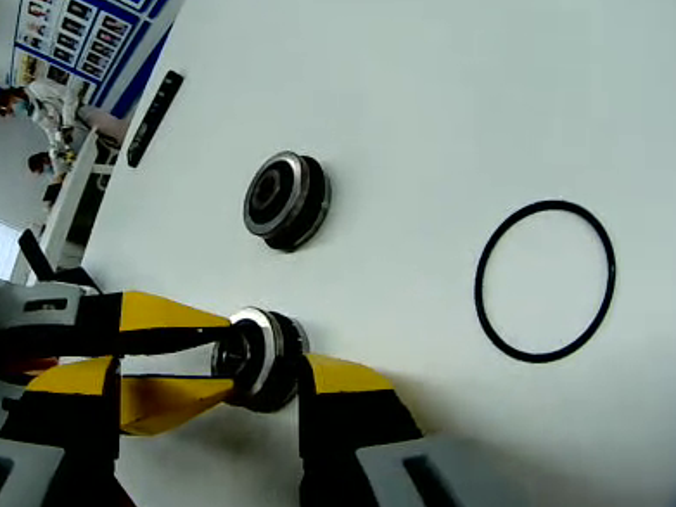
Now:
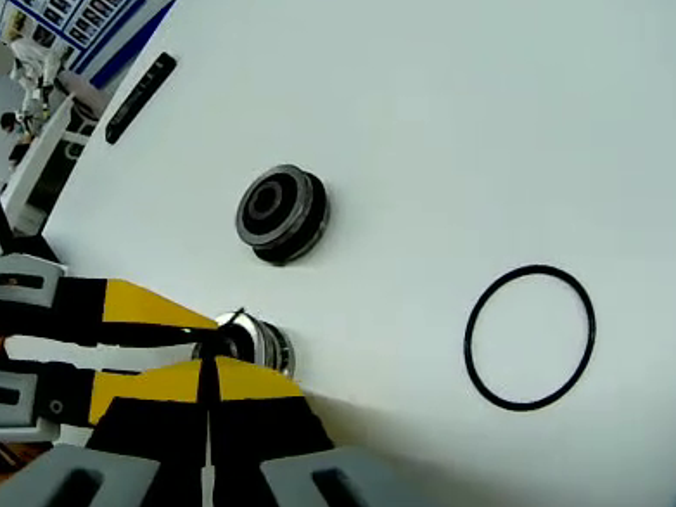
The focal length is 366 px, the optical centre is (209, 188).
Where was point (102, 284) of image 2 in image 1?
[119, 297]
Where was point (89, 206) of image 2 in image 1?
[120, 230]
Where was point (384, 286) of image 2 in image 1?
[390, 253]
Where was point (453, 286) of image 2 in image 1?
[458, 240]
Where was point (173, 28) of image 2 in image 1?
[176, 45]
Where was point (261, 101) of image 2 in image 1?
[260, 97]
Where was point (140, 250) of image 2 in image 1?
[169, 262]
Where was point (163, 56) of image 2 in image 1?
[170, 73]
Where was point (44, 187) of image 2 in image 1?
[79, 222]
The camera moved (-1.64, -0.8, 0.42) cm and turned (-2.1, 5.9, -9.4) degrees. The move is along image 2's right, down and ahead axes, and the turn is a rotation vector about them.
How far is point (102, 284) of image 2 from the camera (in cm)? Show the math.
In image 1: (119, 297)
Lens distortion: small
With the camera's turn undone = (119, 297) rotated by (2.1, -5.9, 9.4) degrees = (63, 266)
Disparity in x = 63 − 102 = -39 px
Pixels from centre = 63 − 209 = -146 px
Depth = (focal length × move right − pixels from centre × move ahead) ÷ disparity = (366 × (-1.64) − (-146) × 0.42) ÷ (-39) = (-600.24 − (-61.32)) ÷ (-39) = -538.92 ÷ (-39) = 13.8 cm
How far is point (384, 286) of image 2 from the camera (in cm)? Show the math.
In image 1: (390, 253)
Lens distortion: too large to triangulate
Depth by eye ≈ 11.9 cm
